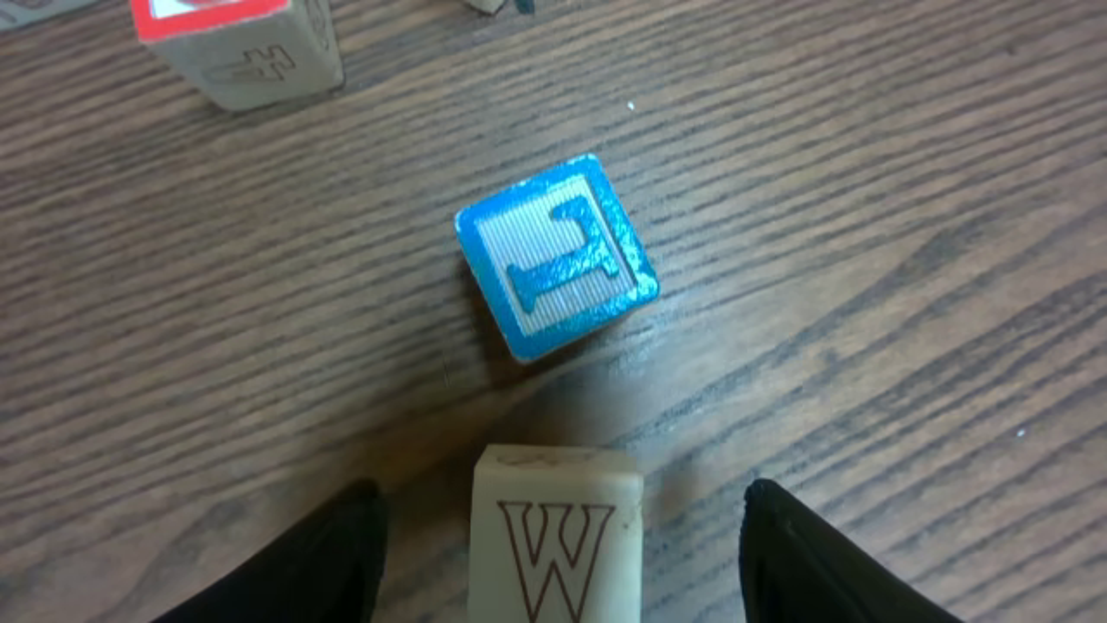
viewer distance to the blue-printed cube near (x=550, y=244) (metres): 0.101
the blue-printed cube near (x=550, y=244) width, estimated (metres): 0.029
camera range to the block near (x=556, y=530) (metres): 0.095
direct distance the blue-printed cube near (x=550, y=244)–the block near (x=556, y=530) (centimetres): 4.9
